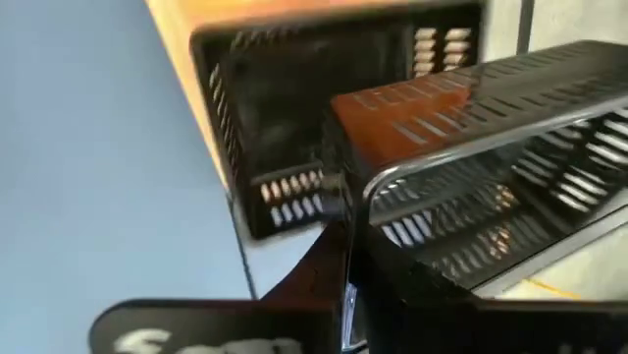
Judging by eye, the black basket located at (491, 187) is 0.20 m from the camera.
From the viewpoint of this photo, the surface at (71, 180) is 0.23 m away.
The surface at (381, 269) sits 0.07 m from the camera.
